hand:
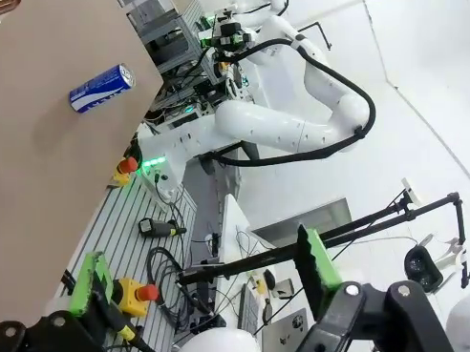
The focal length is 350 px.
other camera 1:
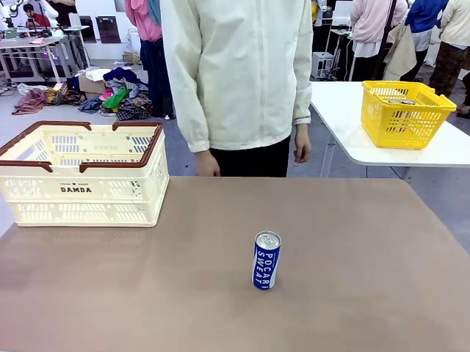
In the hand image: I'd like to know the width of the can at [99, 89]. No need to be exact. 0.05 m
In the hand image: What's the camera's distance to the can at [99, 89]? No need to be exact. 0.64 m
